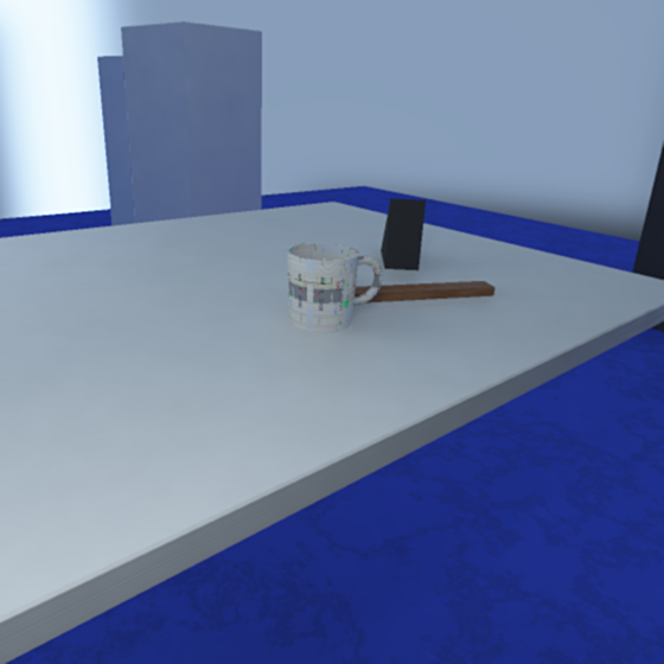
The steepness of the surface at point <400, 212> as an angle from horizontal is 90°.
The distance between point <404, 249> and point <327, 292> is 0.290 meters.
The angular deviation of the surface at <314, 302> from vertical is 3°.
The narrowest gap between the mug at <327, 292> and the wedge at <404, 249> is 0.194 meters.
